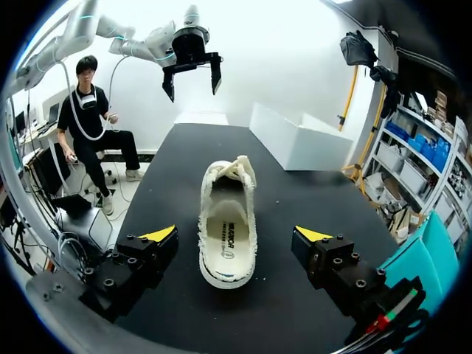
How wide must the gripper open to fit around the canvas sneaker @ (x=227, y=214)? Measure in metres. 0.076 metres
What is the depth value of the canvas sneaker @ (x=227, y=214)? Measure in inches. 8.9 inches
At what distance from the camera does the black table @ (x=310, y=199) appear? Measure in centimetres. 35.9 centimetres
